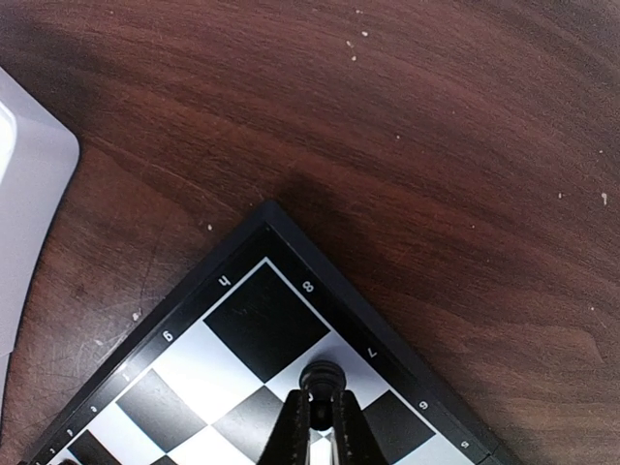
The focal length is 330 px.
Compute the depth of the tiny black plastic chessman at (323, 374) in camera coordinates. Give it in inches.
About 4.0 inches.
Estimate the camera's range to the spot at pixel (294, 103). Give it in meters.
Close to 0.120 meters.
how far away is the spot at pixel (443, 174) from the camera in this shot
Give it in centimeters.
Around 11.9 centimeters.
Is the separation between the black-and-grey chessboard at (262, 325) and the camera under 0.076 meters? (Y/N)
N
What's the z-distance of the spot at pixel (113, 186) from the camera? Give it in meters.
It's about 0.124 meters away.
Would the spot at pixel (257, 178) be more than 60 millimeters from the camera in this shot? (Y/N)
Y
